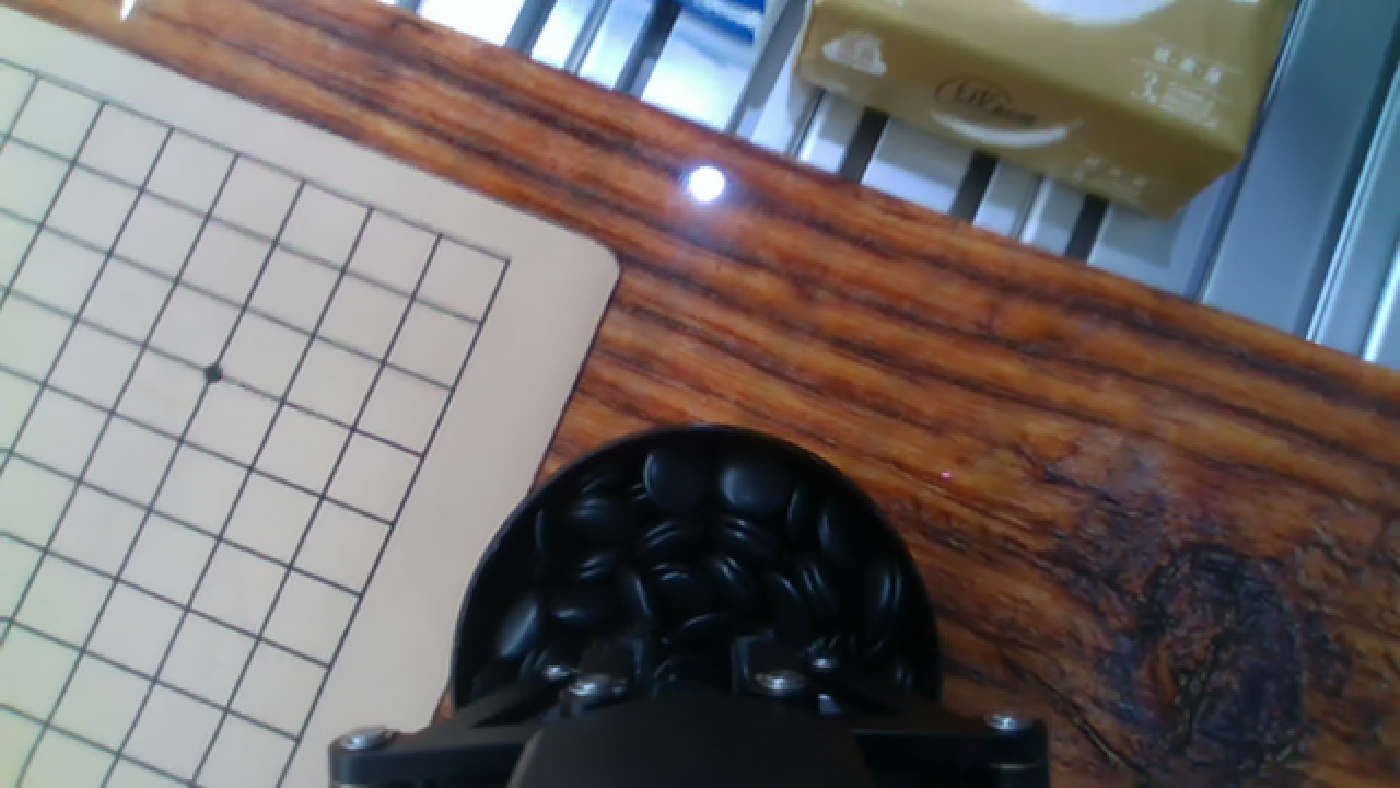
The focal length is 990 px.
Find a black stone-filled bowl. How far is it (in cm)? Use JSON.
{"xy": [696, 539], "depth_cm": 27.0}
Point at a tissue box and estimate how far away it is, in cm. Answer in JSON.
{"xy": [1101, 88], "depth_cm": 28.1}
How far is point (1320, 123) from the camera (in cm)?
34.1
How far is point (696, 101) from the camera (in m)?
0.334
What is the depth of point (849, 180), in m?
0.329
